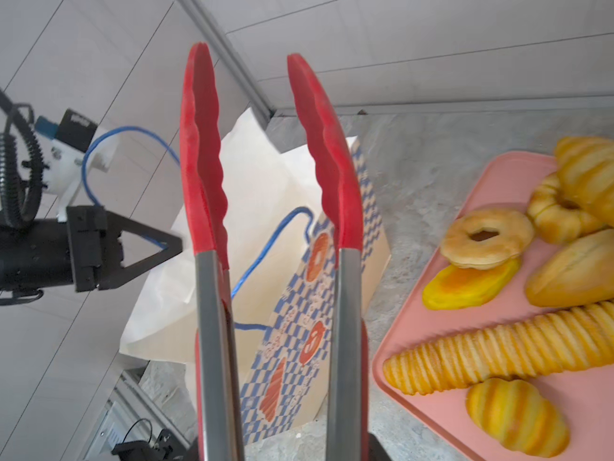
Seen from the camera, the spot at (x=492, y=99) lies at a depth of 23 inches.
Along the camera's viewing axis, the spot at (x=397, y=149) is 24 inches out.
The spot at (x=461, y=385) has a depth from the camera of 15 inches.
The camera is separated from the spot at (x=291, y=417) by 15 inches.
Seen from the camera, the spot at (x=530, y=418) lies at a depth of 13 inches.
